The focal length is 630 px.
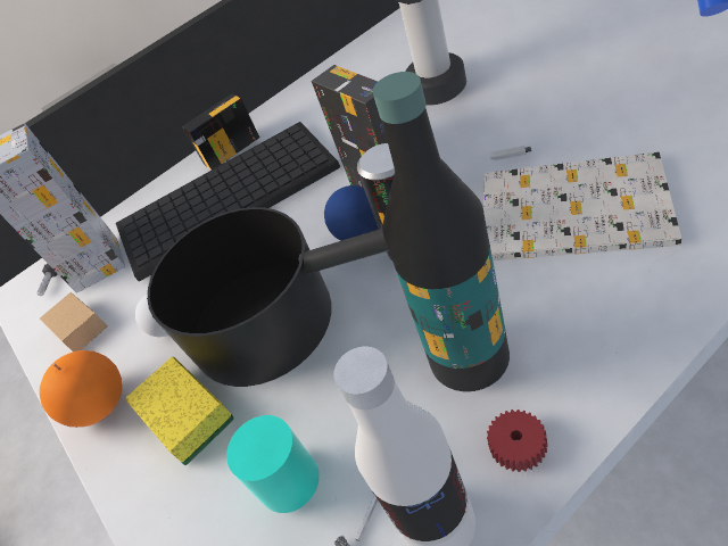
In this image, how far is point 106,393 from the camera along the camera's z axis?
2.097ft

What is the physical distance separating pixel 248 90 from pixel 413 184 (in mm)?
745

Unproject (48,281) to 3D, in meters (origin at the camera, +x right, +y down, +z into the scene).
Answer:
(-0.421, 0.011, 0.841)

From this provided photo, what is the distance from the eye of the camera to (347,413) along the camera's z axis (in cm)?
59.6

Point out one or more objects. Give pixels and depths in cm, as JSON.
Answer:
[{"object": "pot", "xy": [243, 282], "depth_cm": 74.6}, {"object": "plug", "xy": [510, 152], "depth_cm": 76.5}, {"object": "cylinder", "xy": [273, 463], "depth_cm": 50.3}, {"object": "keyboard", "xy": [225, 191], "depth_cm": 85.4}]

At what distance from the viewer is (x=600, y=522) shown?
4.410ft

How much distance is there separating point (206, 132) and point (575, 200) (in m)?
0.512

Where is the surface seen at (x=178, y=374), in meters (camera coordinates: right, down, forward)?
(-0.190, 0.104, 0.644)

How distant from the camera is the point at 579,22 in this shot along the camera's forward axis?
3.022 ft

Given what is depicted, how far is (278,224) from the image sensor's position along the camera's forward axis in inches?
27.04

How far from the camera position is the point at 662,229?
623 millimetres

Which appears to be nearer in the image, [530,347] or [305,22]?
[530,347]

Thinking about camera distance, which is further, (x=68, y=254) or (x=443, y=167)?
(x=68, y=254)

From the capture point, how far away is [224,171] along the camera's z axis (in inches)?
34.94

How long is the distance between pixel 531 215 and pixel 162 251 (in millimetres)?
458

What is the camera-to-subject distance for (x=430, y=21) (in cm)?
81.0

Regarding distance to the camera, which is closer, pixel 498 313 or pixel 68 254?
pixel 498 313

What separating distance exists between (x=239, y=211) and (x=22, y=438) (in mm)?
1659
